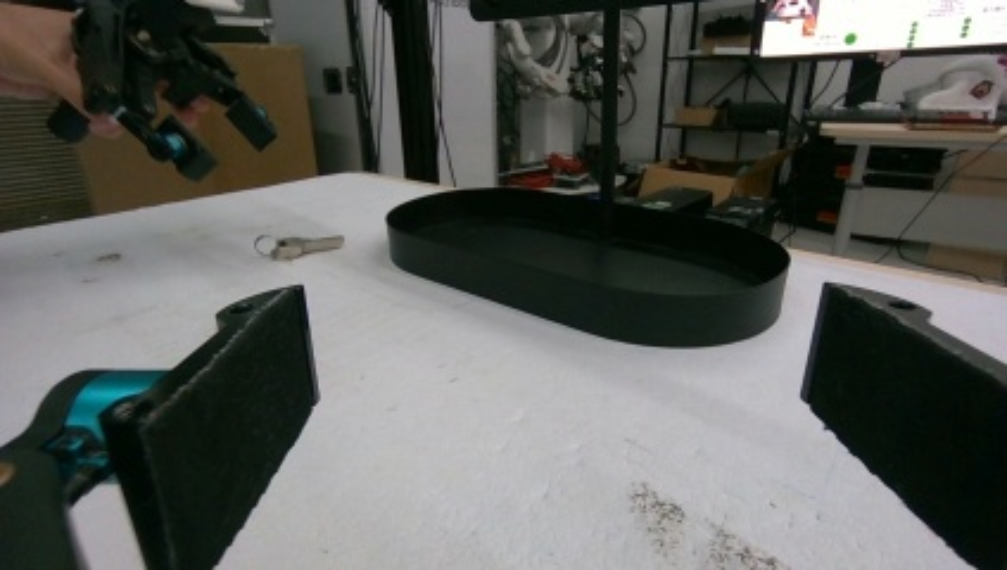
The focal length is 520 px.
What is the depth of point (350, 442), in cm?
20.4
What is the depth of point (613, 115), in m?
0.380
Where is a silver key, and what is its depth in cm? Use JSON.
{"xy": [290, 248], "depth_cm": 40.6}
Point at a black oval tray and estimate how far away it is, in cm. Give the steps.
Location: (649, 279)
Opposite edges: (387, 234), (781, 298)
Apparent size = √((781 − 387)² + (298 − 234)²) = 399 px
Real size ≈ 25.5 cm
Distance from the camera = focal length × real size ÷ apparent size = 520 × 25.5 ÷ 399 = 33.2 cm
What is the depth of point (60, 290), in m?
0.358
